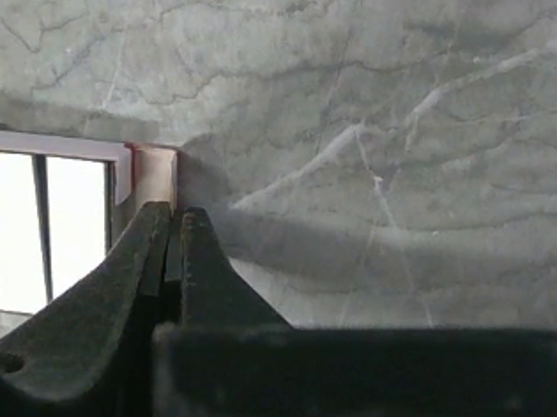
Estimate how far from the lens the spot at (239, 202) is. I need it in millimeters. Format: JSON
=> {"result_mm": 148}
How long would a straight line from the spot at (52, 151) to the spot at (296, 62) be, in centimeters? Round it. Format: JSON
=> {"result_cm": 5}
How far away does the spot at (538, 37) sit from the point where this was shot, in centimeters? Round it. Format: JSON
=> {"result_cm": 12}
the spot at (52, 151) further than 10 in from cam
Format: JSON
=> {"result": false}
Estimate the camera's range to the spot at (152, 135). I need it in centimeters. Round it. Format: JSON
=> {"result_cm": 15}
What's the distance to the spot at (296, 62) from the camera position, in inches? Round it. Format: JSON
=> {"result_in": 5}
